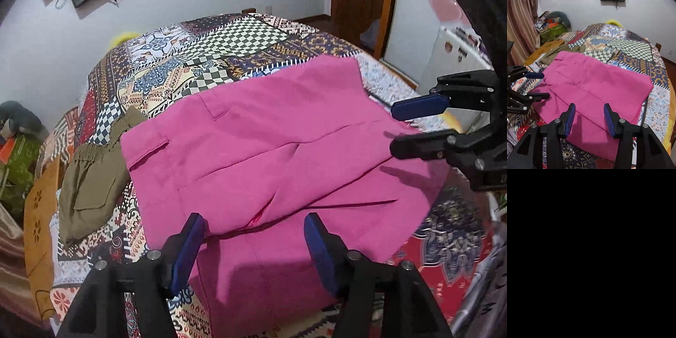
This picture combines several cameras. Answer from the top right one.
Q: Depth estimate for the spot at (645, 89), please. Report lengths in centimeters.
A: 19.3 cm
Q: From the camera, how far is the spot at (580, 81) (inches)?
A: 8.0 in
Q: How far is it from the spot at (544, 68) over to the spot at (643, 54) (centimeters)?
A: 54.8 cm
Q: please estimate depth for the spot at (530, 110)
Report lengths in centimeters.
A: 15.3 cm
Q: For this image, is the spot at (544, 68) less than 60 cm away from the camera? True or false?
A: true
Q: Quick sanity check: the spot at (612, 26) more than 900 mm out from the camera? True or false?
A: false
